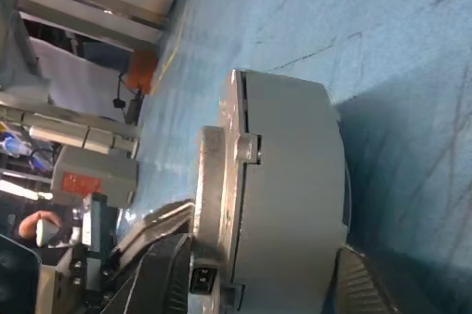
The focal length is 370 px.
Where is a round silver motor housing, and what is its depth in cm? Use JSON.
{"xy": [270, 230], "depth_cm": 8.9}
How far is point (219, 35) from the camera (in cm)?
35.0
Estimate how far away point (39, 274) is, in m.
0.19
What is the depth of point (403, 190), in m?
0.10
